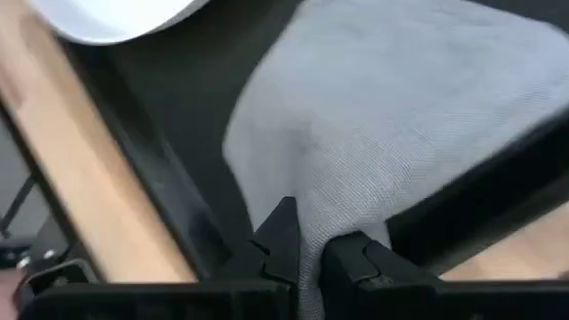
Estimate the distance that separates the spot at column 511, row 240 and the napkin located at column 310, row 223. roughly 5.0 inches
Given the spot at column 65, row 120 and the napkin located at column 310, row 223, return the one closer to the camera. the napkin located at column 310, row 223
Quick one: the spot at column 222, row 65 or the spot at column 51, row 140, which is farther out from the camera? the spot at column 51, row 140
Please tell me the depth of the spot at column 197, row 80 as seen from the camera. roughly 8.8 inches
How far away from the viewer does the spot at column 205, row 192 sit? roughly 8.9 inches
Which object, the spot at column 62, row 157 or the spot at column 511, row 240, has more distance to the camera? the spot at column 62, row 157
